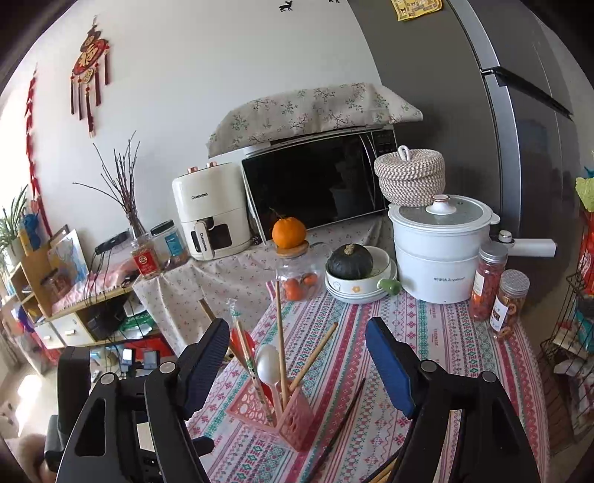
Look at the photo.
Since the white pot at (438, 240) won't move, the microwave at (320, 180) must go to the right in the image to meet it.
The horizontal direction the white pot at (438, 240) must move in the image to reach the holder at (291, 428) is left.
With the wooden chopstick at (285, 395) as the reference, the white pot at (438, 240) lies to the right in the picture.
